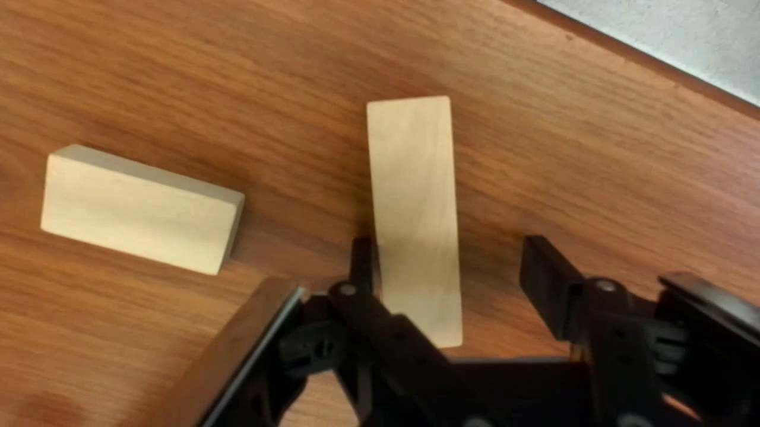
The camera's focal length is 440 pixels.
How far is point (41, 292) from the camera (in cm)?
17.1
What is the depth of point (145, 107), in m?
0.150
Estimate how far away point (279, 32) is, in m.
0.145
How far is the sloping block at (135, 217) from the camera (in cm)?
15.2
